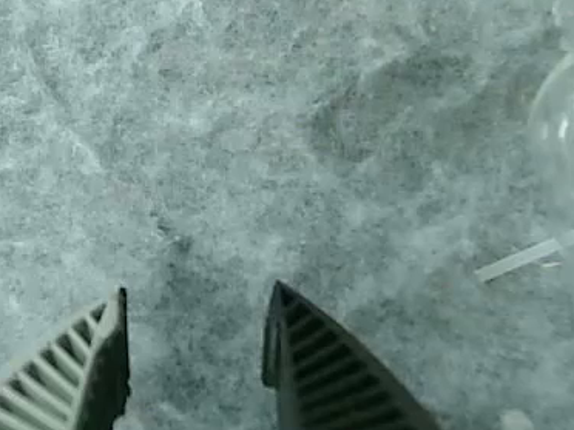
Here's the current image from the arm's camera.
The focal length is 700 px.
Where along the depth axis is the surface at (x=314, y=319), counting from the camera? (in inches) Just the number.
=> 4.8
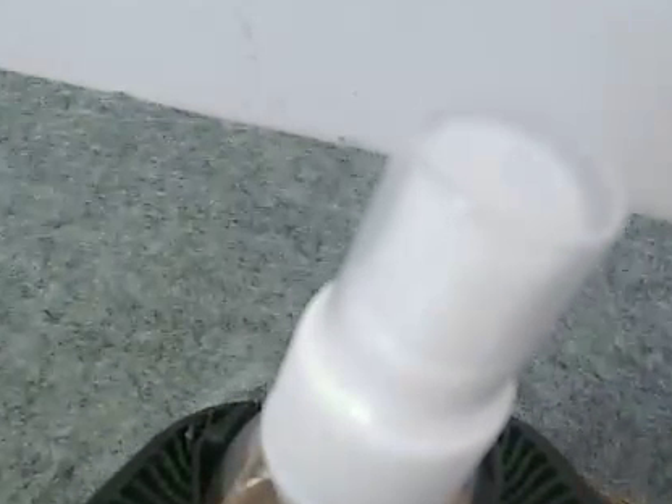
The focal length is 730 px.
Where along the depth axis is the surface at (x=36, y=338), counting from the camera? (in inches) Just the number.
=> 12.4
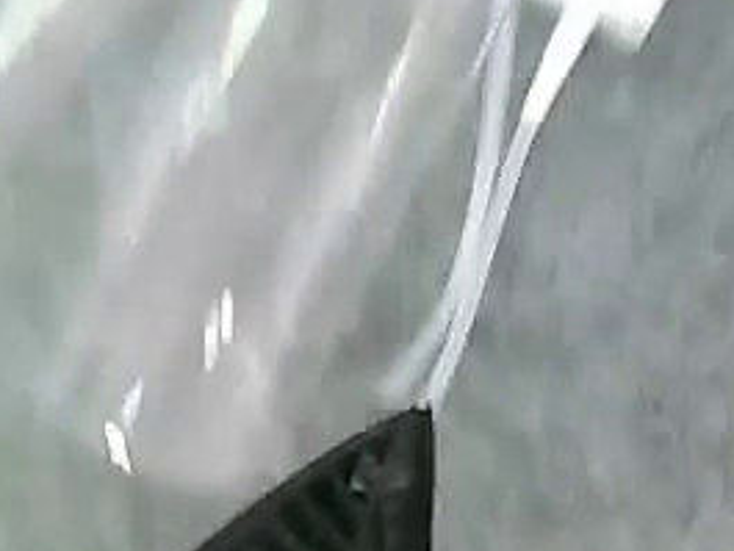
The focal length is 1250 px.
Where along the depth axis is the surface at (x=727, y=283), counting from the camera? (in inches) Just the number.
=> 8.4
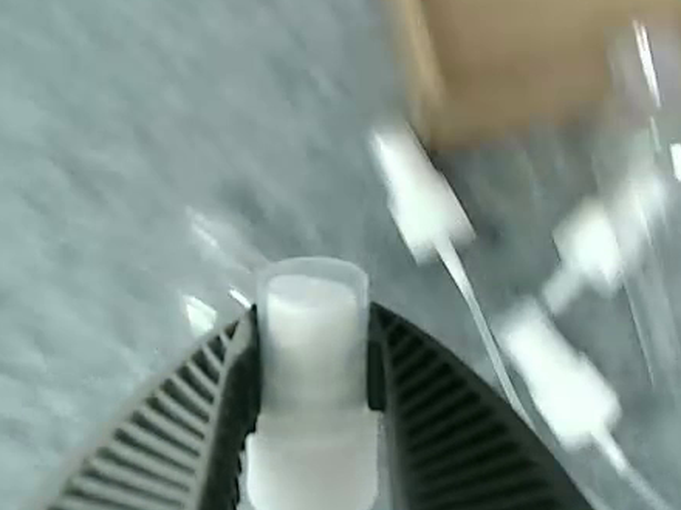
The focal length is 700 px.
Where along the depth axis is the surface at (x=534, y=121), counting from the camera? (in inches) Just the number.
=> 9.1
